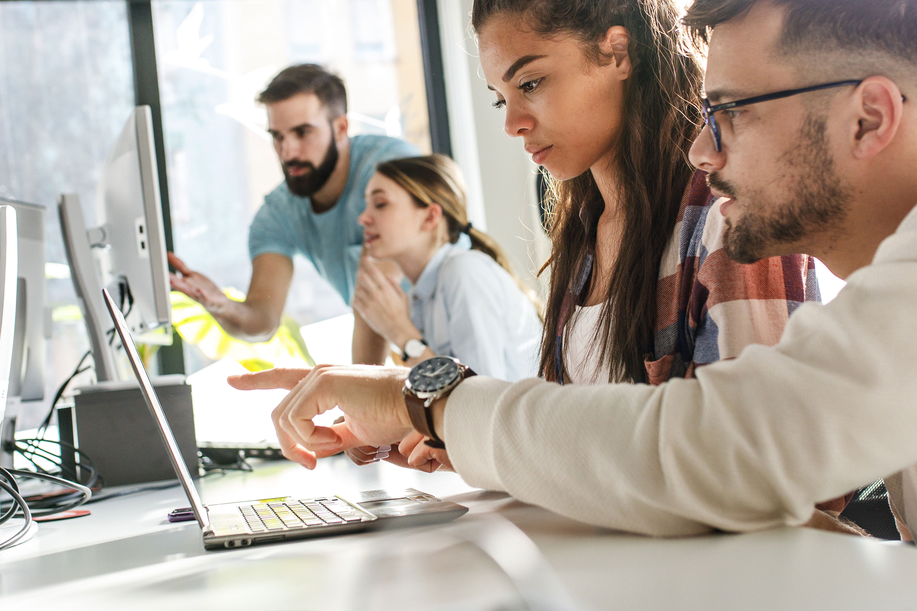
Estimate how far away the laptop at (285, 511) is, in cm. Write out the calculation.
Edges: (105, 297), (467, 511)
Physical span ≈ 40.3 cm
Span in the image = √((467 − 105)² + (511 − 297)²) = 421 px
Focal length ≈ 810 px
Depth = focal length × physical span ÷ span in the image = 810 × 40.3 ÷ 421 = 77.5 cm
